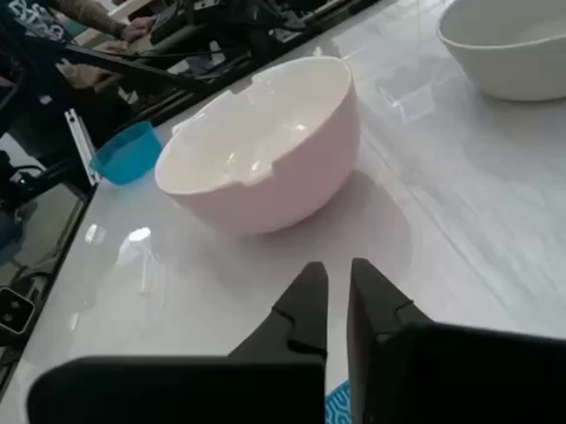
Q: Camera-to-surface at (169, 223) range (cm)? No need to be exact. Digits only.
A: 45
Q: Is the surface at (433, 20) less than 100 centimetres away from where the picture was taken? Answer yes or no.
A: yes
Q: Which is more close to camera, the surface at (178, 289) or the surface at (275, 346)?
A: surface at (275, 346)
